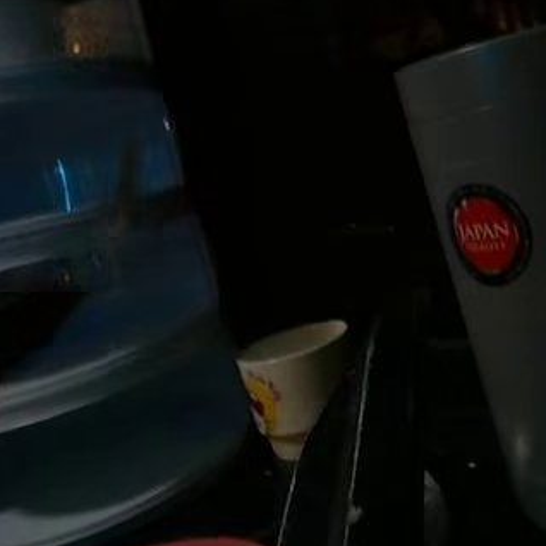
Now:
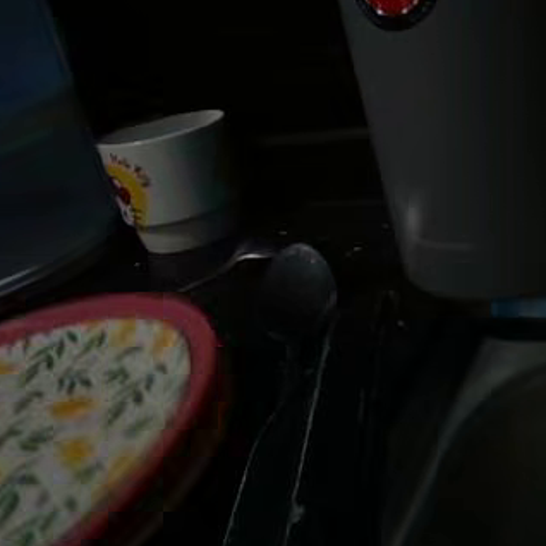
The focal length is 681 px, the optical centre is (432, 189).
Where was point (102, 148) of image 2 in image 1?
[241, 365]
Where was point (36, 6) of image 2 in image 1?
[193, 237]
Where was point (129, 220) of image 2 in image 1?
[262, 430]
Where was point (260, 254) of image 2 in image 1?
hidden
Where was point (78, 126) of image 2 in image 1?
[222, 340]
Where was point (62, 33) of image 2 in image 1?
[213, 257]
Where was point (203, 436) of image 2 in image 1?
out of view
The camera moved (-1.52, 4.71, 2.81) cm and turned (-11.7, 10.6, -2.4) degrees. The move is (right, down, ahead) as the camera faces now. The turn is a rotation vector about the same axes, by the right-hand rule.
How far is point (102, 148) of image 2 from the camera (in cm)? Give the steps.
Match in image 1: (241, 365)
Lens distortion: small
Corrected for the turn = (241, 365) rotated by (11.7, -10.6, 2.4) degrees = (99, 218)
Shift in y = 218 - 148 = 70 px
Pixels from centre = 218 - 189 = 29 px
Depth = (focal length * move down - pixels from centre * move ahead) / shift = (681 * 4.71 - 29 * 2.81) / 70 = (3207.51 - 81.49) / 70 = 3126.02 / 70 = 44.7 cm
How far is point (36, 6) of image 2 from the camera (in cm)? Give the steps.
Match in image 1: (193, 237)
Lens distortion: small
Corrected for the turn = (193, 237) rotated by (11.7, -10.6, 2.4) degrees = (38, 81)
Shift in y = 81 - 6 = 75 px
Pixels from centre = 81 - 189 = -108 px
Depth = (focal length * move down - pixels from centre * move ahead) / shift = (681 * 4.71 - (-108) * 2.81) / 75 = (3207.51 - (-303.48)) / 75 = 3510.99 / 75 = 46.8 cm
